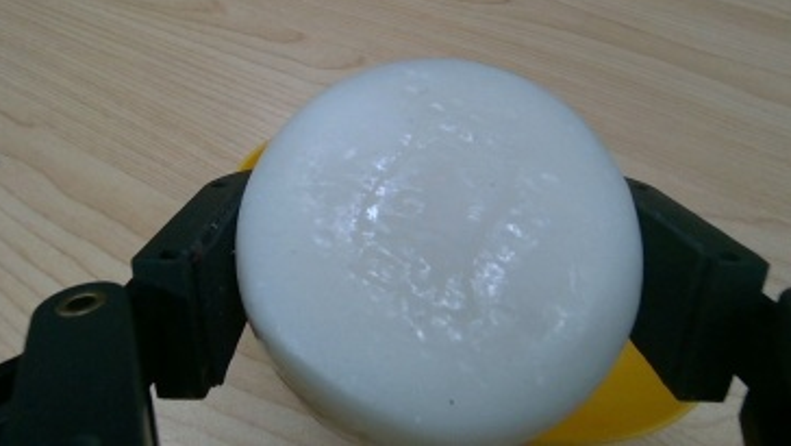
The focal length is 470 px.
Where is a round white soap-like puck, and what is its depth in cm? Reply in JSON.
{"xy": [440, 236], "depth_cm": 6.9}
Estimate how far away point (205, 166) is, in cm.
19.8
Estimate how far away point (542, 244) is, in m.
0.069
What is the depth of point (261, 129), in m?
0.204
